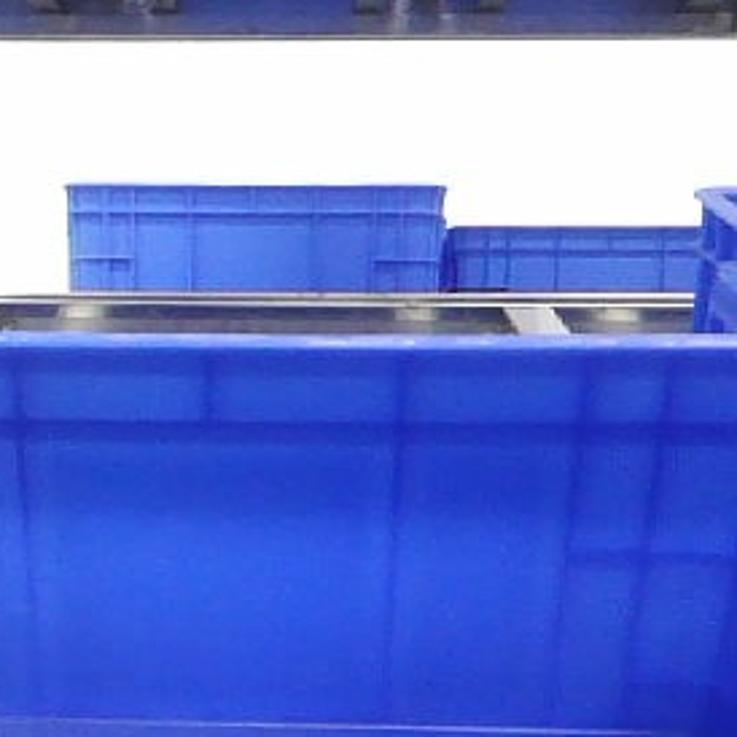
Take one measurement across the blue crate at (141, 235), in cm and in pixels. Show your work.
True size ≈ 42.1 cm
Edges: (71, 239), (439, 239)
Apparent size = 439 - 71 = 368 px
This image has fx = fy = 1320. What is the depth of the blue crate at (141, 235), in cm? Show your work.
Distance from the camera = focal length * true size / apparent size = 1320 * 42.1 / 368 = 151.0 cm
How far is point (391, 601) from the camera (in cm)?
50.7
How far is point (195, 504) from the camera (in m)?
0.493
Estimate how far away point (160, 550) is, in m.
0.501
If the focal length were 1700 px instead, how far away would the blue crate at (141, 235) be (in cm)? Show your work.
Distance from the camera = focal length * true size / apparent size = 1700 * 42.1 / 368 = 194.5 cm
